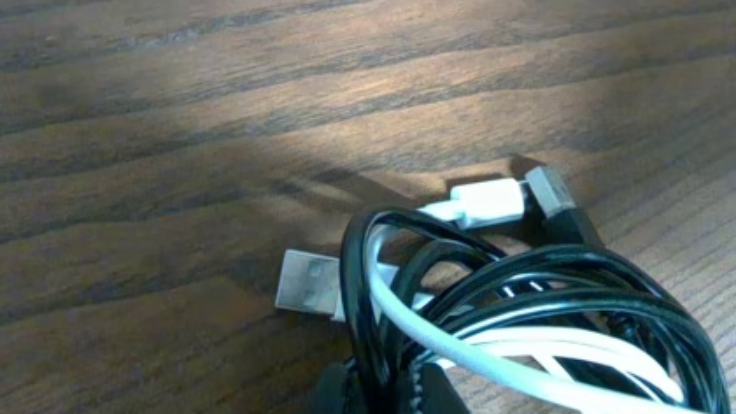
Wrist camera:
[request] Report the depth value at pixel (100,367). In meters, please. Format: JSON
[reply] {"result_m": 0.109}
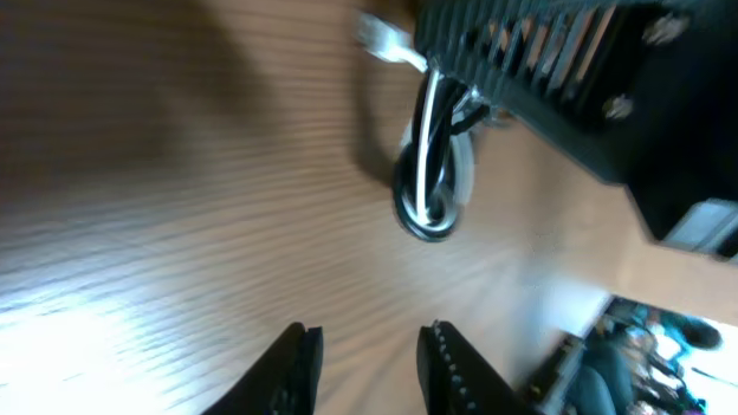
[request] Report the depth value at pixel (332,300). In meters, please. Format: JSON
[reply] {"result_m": 0.186}
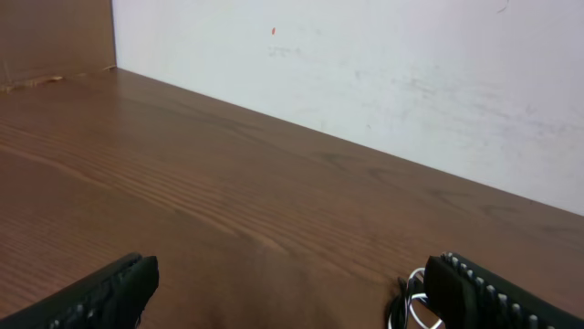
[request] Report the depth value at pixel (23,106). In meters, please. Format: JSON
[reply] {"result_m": 0.447}
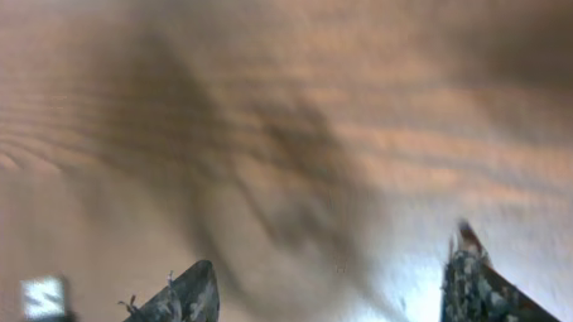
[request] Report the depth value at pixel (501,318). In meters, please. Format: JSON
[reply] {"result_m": 0.073}
